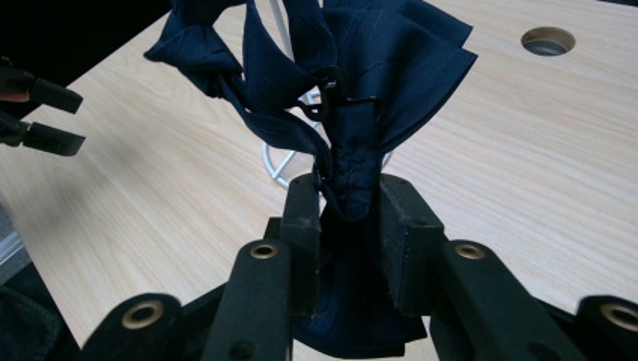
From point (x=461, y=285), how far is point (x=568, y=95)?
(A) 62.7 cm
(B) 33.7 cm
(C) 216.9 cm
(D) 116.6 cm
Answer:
(B) 33.7 cm
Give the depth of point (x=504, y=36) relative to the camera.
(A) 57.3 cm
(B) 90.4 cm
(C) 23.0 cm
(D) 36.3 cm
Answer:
(D) 36.3 cm
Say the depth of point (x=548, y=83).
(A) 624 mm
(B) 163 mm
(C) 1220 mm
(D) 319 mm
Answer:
(D) 319 mm
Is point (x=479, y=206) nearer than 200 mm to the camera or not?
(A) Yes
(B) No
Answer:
(B) No
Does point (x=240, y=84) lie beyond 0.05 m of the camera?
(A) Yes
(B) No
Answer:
(A) Yes
